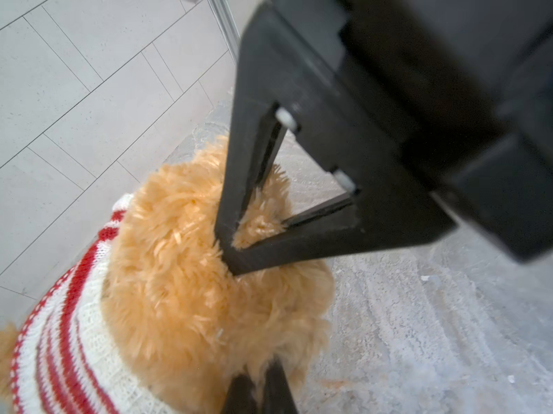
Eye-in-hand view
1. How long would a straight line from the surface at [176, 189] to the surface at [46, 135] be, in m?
0.559
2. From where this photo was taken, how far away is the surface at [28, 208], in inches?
17.3
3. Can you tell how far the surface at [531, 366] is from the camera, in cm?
17.9
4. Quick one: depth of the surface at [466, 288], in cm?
22.1
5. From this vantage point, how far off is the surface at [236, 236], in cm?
9.0
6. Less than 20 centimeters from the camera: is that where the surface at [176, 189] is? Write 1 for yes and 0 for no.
1
